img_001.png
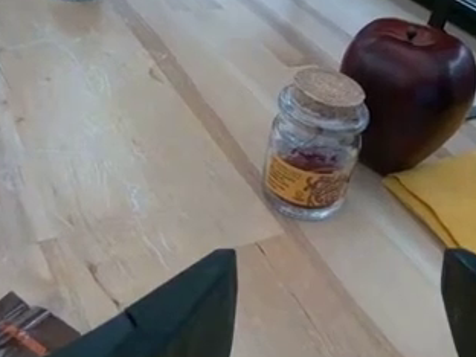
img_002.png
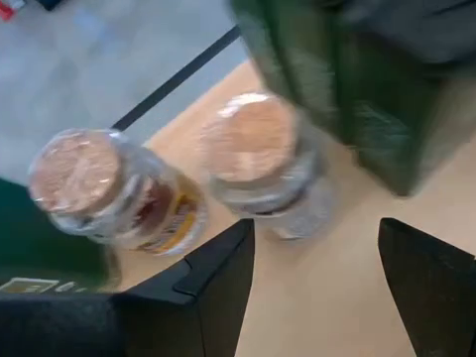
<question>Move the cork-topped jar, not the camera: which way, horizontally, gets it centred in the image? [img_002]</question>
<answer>right</answer>
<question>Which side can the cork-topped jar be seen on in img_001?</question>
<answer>right</answer>
